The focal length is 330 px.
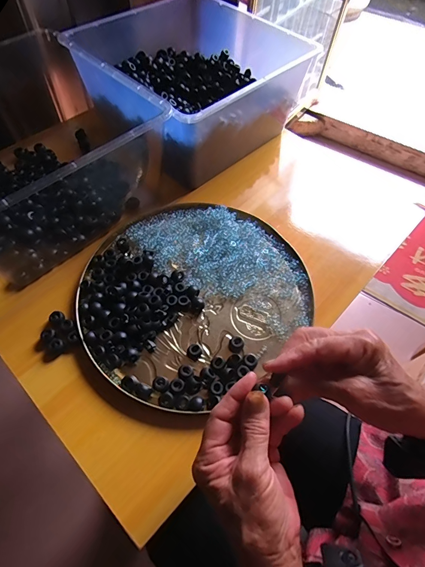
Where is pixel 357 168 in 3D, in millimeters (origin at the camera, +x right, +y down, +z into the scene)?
(638, -506, 1451)

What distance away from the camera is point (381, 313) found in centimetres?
102.3

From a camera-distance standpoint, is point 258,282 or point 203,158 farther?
point 203,158

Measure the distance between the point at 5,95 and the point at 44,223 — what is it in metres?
0.498

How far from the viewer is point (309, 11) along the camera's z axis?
0.972m

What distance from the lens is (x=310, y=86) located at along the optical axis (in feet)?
4.320

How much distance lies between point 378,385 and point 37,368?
352mm

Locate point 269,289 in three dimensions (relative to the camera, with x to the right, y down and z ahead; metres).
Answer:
(0.075, 0.008, 0.441)

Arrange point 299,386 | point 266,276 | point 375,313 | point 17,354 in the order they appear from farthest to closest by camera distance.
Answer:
point 375,313, point 266,276, point 17,354, point 299,386

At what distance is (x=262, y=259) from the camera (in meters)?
0.459

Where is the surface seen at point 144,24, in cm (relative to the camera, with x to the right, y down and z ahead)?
(-12.0, -46.1, 58.6)

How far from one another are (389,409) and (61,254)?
0.416m

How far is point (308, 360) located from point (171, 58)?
1.998 feet

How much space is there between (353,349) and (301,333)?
50mm

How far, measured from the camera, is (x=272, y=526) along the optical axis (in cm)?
23.4

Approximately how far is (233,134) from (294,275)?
9.59 inches

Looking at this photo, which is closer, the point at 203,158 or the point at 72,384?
the point at 72,384

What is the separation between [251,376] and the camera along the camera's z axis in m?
0.283

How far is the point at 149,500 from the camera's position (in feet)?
1.060

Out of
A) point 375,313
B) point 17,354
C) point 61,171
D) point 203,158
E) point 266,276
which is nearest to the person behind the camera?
point 61,171

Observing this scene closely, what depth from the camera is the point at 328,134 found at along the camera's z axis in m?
1.429

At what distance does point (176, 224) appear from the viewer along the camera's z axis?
1.601 feet
